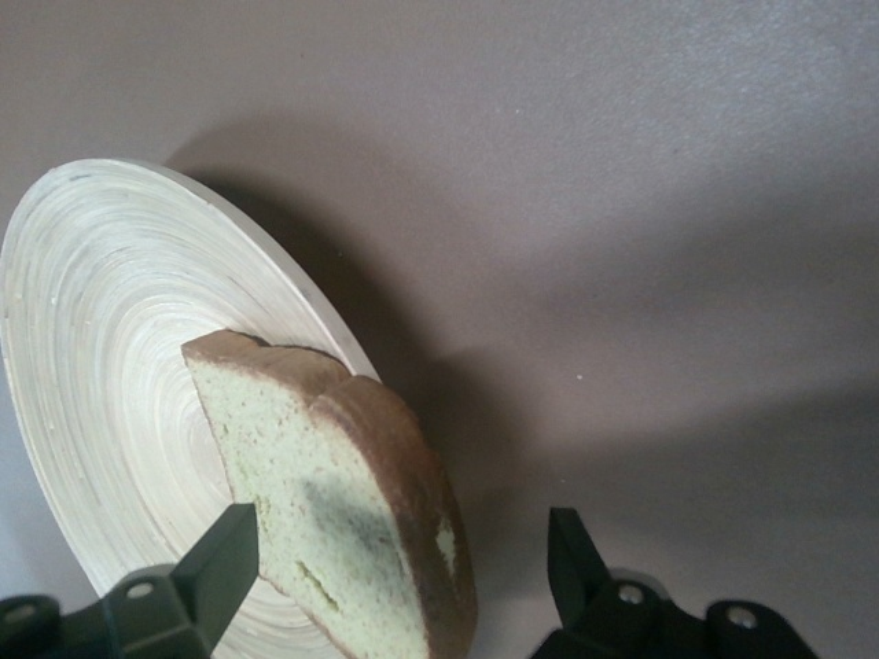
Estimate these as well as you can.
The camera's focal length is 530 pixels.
The plate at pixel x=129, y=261 sideways from the fingers: how far? Answer in a sentence.
The lateral shift required before the jaws line up with the plate is 13 centimeters to the left.
Okay so which is closer to the fingers, the dark crust at pixel x=359, y=404 or the bread? Answer in a sentence.
The fingertips lie closer to one of the dark crust at pixel x=359, y=404 and the bread: the bread.
Forward gap along the tool axis between gripper tips and the plate? Answer in a sentence.
In the pointing direction, the distance still to close between the jaws and the plate is 9 centimeters.
